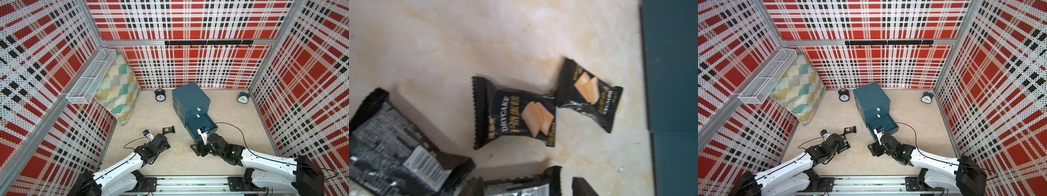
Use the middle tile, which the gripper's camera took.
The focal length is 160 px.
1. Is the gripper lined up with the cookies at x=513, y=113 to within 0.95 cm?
no
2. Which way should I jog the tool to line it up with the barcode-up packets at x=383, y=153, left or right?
left
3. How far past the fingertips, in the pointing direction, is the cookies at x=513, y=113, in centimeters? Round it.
about 5 cm
